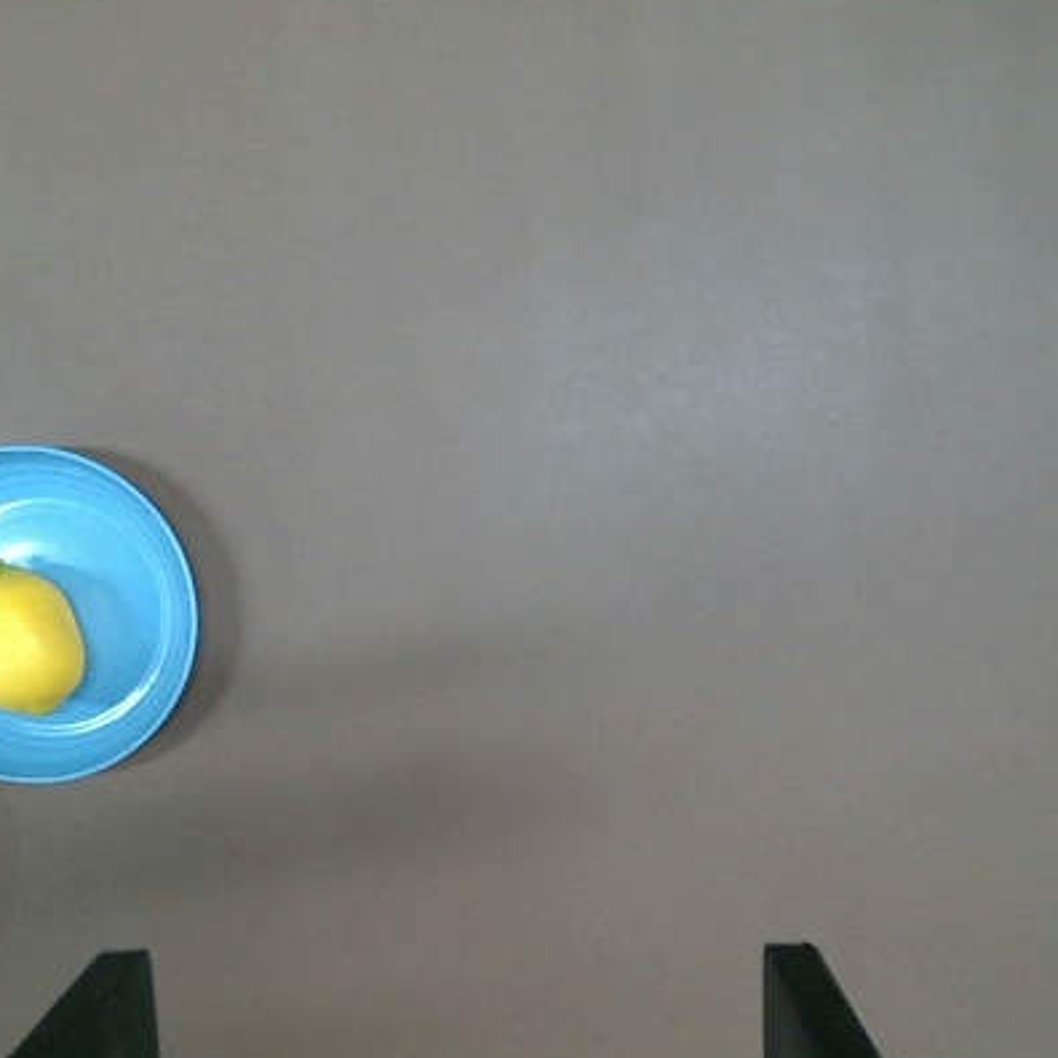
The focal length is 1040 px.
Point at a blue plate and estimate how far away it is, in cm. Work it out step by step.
Pixel: (46, 511)
Endpoints: (29, 447), (29, 781)
Apparent size = 781 - 447 = 334 px
Physical size ~ 19.7 cm
Depth = focal length * physical size / apparent size = 1040 * 19.7 / 334 = 61.3 cm
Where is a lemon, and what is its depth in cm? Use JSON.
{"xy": [17, 631], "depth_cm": 56.4}
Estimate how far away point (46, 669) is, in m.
0.572
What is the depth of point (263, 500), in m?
0.618
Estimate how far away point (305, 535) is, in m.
0.619
